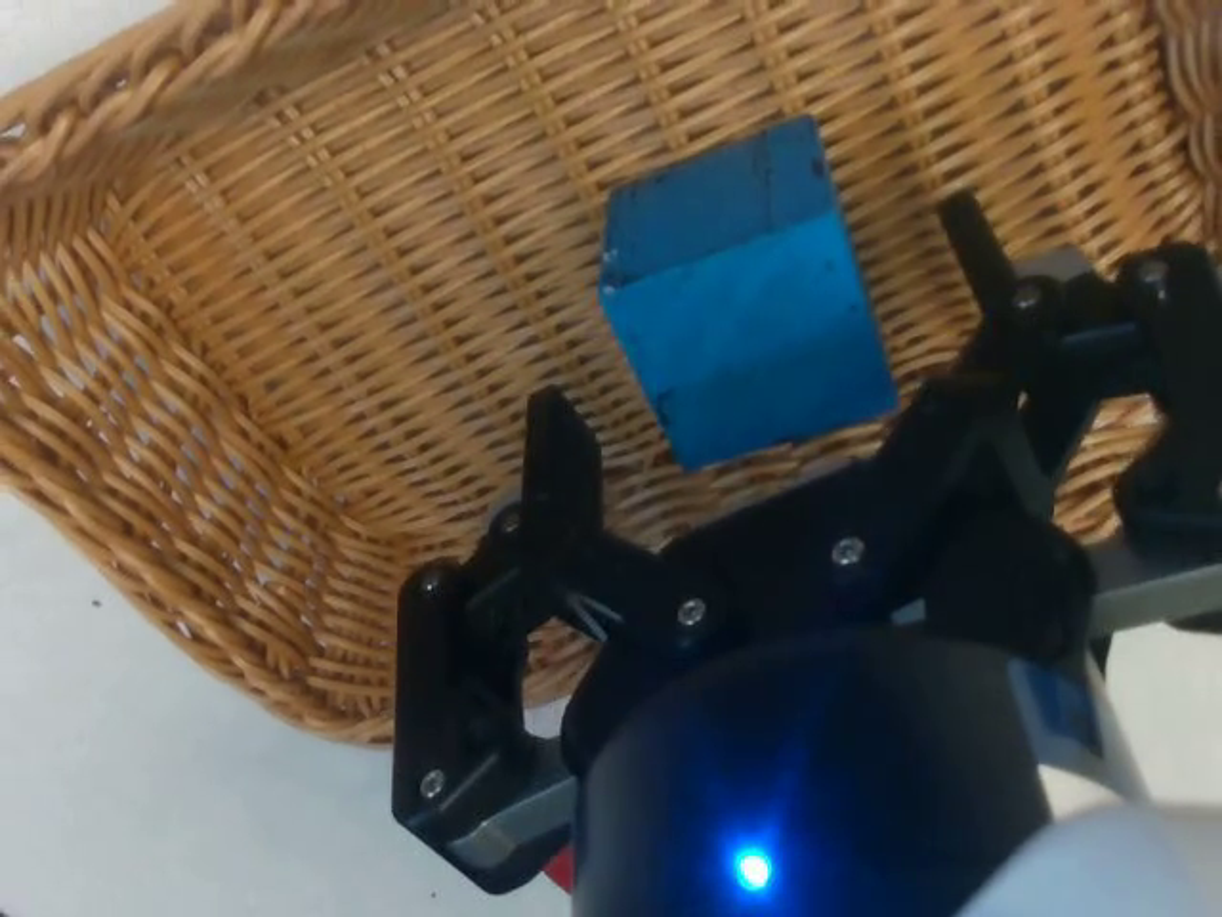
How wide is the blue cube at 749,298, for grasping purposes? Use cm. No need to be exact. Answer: 5 cm
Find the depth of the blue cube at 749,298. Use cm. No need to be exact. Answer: 23 cm
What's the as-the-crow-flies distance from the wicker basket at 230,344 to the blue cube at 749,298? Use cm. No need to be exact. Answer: 14 cm
